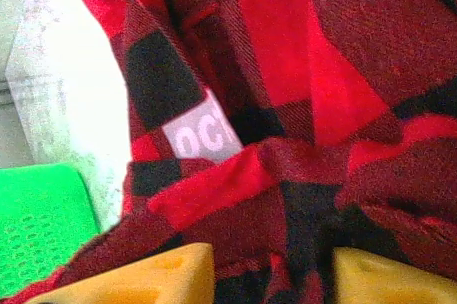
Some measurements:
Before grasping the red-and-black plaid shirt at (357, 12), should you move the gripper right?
yes
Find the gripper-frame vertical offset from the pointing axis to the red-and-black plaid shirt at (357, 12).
up 5.6 cm
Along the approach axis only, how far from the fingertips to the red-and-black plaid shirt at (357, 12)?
about 1.4 cm
